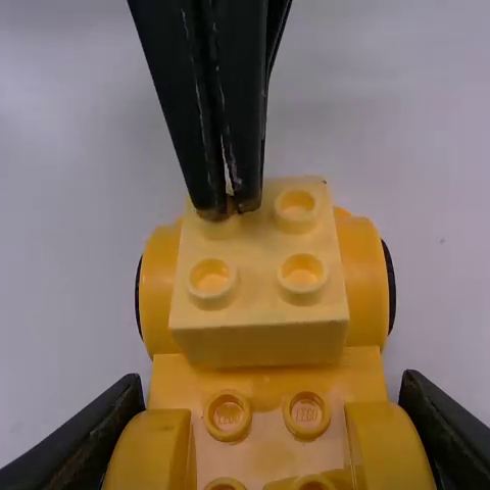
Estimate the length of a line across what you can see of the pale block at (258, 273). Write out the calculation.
Physical size ≈ 3.2 cm
Endpoints: (176, 277), (342, 269)
Size in pixels = √((342 − 176)² + (277 − 269)²) = 166 px
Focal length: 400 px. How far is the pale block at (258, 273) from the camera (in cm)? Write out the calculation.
Distance = focal length × physical size / size in pixels = 400 × 3.2 / 166 = 7.7 cm
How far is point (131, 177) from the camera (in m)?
0.151
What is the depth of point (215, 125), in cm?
6.6
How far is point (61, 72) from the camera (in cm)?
19.2
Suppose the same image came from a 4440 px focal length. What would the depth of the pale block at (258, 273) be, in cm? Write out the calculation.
Distance = focal length × physical size / size in pixels = 4440 × 3.2 / 166 = 85.6 cm
